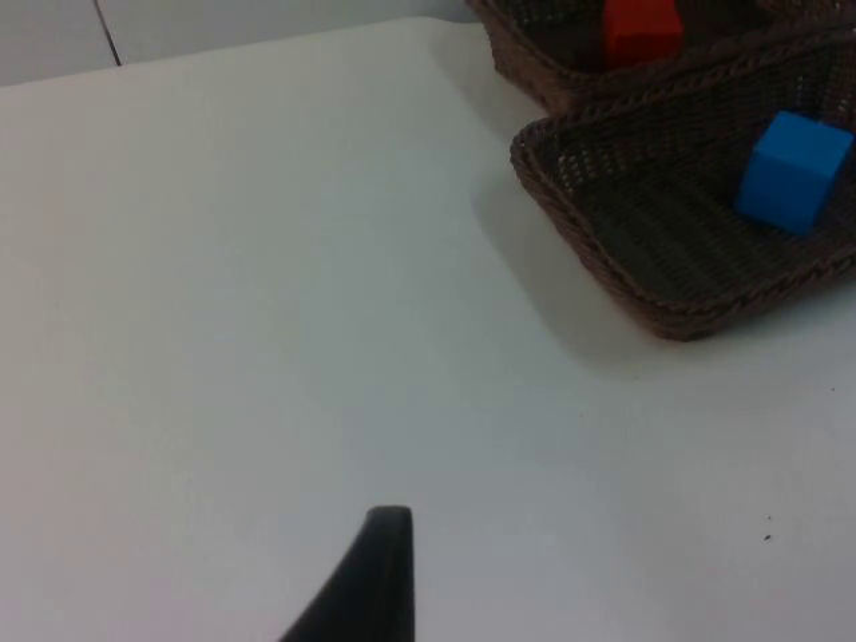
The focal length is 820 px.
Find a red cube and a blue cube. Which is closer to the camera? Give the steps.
Red cube: pixel (644, 30), depth ≈ 59.5 cm
Blue cube: pixel (797, 157), depth ≈ 50.7 cm
Depths: 50.7 < 59.5
Answer: blue cube
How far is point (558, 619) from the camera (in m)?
0.396
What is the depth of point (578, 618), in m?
0.396
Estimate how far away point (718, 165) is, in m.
0.583
